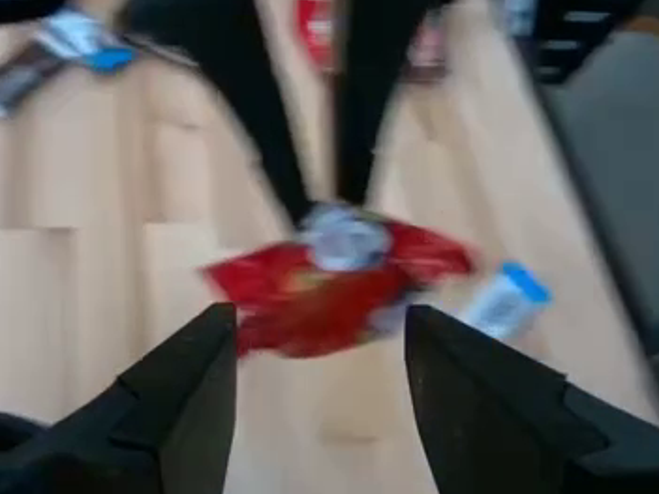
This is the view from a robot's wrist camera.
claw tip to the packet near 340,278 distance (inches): 0.7
